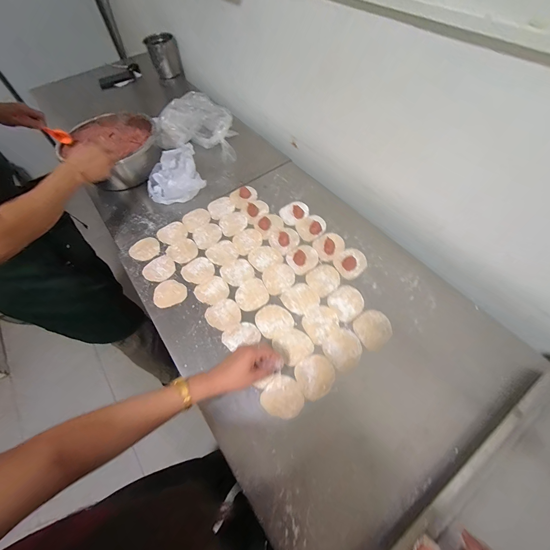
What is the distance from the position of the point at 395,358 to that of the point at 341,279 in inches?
8.28

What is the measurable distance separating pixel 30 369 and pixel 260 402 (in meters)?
1.519

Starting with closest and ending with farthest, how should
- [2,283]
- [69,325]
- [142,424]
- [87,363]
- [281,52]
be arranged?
[142,424], [2,283], [69,325], [281,52], [87,363]

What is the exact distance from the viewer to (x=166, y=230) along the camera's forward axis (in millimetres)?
768

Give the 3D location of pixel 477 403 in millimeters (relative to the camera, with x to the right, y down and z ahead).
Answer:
(367, 234, 496)

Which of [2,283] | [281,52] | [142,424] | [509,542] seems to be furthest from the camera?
[281,52]

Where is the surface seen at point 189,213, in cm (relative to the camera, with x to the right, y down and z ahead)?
(-24.9, -17.9, 79.5)

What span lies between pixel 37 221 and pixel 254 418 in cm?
57.5

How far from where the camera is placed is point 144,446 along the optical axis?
3.512 ft

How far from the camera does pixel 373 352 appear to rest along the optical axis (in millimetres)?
561

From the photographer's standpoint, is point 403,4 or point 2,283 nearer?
point 403,4

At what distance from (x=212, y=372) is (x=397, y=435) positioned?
0.343 metres

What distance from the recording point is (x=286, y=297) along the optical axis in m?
0.646

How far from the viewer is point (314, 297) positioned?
0.642m

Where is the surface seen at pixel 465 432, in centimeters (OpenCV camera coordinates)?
(33.4, 27.7, 47.9)

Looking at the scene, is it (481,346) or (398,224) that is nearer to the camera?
(481,346)

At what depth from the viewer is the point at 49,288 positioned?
0.696m

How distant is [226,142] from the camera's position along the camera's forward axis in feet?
3.102

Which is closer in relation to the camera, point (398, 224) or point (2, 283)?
point (2, 283)

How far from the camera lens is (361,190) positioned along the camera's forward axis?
891 millimetres

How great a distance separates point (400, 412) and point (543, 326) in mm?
397

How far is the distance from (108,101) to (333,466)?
5.252 ft

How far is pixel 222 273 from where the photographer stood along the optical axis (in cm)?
68.9
